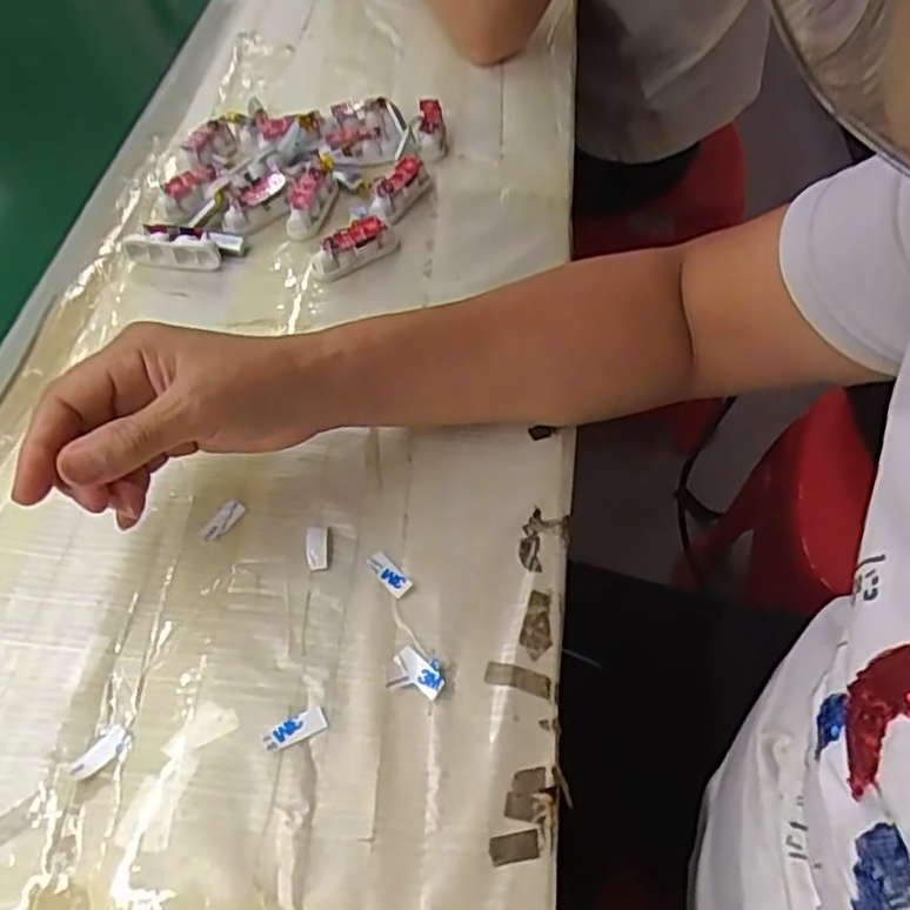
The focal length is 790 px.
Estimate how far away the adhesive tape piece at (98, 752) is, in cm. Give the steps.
Endpoints: (72, 779), (126, 729)
Real size: about 3.1 cm
Size in the image = sqrt((126 - 72)^2 + (779 - 729)^2) = 74 px
Depth = focal length * real size / size in the image = 790 * 3.1 / 74 = 33.1 cm
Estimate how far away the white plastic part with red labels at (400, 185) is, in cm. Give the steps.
Endpoints: (422, 160), (372, 214)
Real size: about 5.1 cm
Size in the image = sqrt((422 - 372)^2 + (214 - 160)^2) = 74 px
Depth = focal length * real size / size in the image = 790 * 5.1 / 74 = 54.4 cm
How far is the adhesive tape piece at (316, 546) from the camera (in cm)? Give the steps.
Endpoints: (316, 526), (316, 571)
Real size: about 2.2 cm
Size in the image = 571 - 526 = 45 px
Depth = focal length * real size / size in the image = 790 * 2.2 / 45 = 38.6 cm
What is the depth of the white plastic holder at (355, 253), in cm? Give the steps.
Endpoints: (311, 271), (394, 230)
Real size: about 6.0 cm
Size in the image = sqrt((394 - 311)^2 + (271 - 230)^2) = 93 px
Depth = focal length * real size / size in the image = 790 * 6.0 / 93 = 51.0 cm
